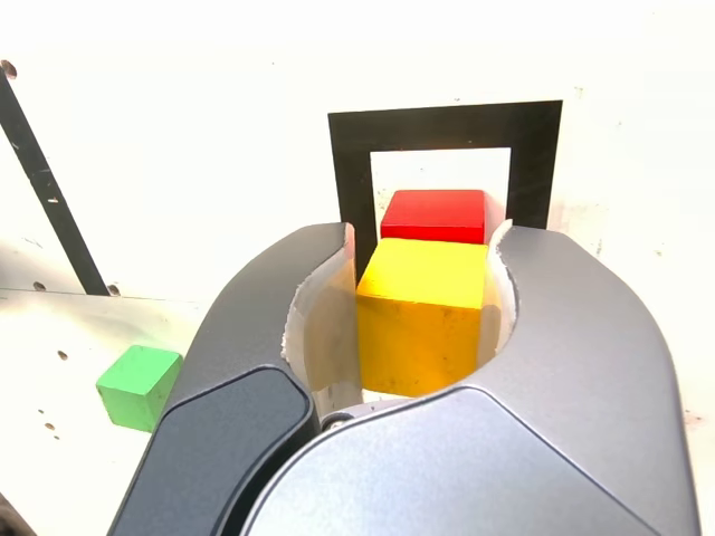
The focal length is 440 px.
<question>How far back from the lens is the spot at pixel (707, 396), in centimetres? Answer in a sentence.</question>
<answer>From the lens, the spot at pixel (707, 396) is about 22.3 centimeters away.</answer>
<question>In the actual world, the spot at pixel (674, 300) is how far from the spot at pixel (707, 396), in centimetres? Answer in a sentence.</question>
<answer>Measured in 3D, the distance from the spot at pixel (674, 300) to the spot at pixel (707, 396) is 6.5 centimeters.</answer>
<question>which one is more distant the spot at pixel (674, 300) or the spot at pixel (524, 327)
Answer in a sentence.</question>
<answer>Depth comparison of the spot at pixel (674, 300) and the spot at pixel (524, 327): the farther is the spot at pixel (674, 300).</answer>
<question>what is distance of the spot at pixel (482, 381) to the camera
Answer in centimetres. Answer in a sentence.</question>
<answer>The spot at pixel (482, 381) sits 6.4 centimeters from the camera.</answer>
